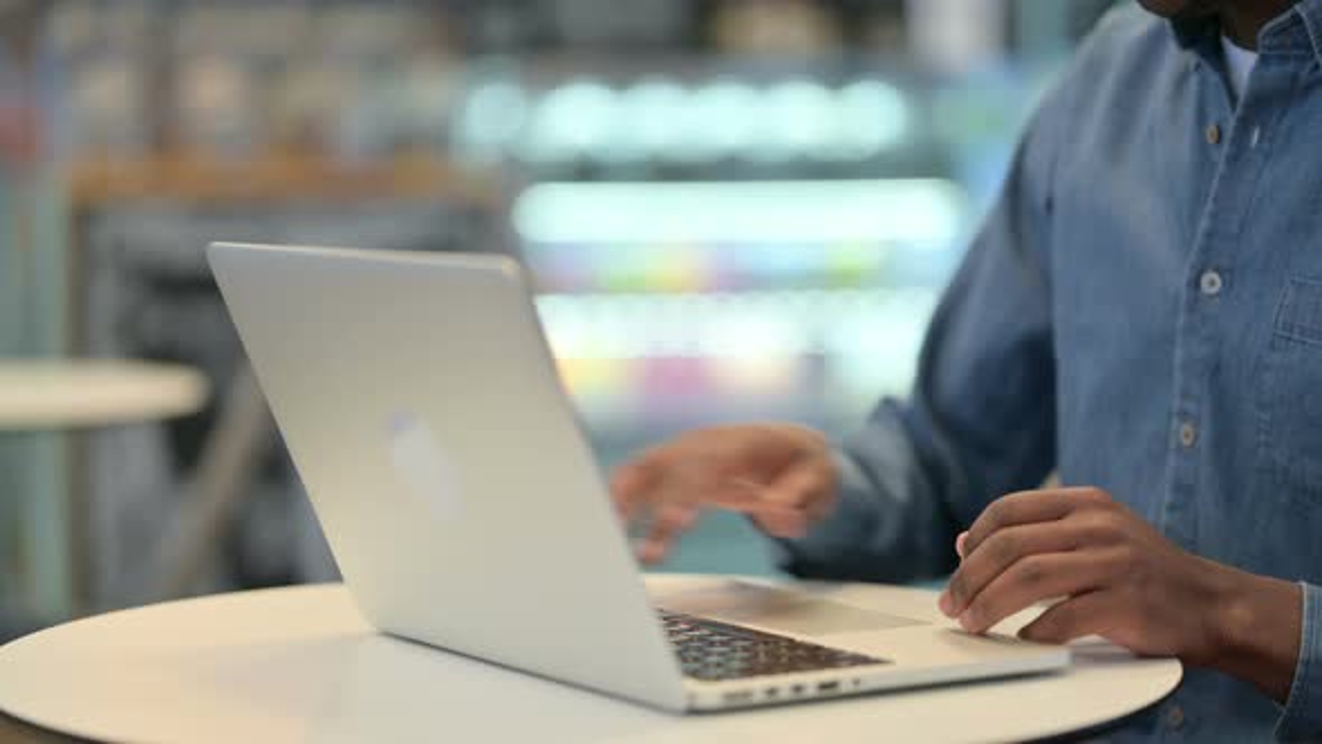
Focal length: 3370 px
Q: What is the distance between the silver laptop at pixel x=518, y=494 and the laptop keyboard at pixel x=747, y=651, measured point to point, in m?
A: 0.168 metres
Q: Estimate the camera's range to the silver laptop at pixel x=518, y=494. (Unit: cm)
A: 165.2 centimetres
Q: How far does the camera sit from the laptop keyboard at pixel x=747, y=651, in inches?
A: 68.6 inches
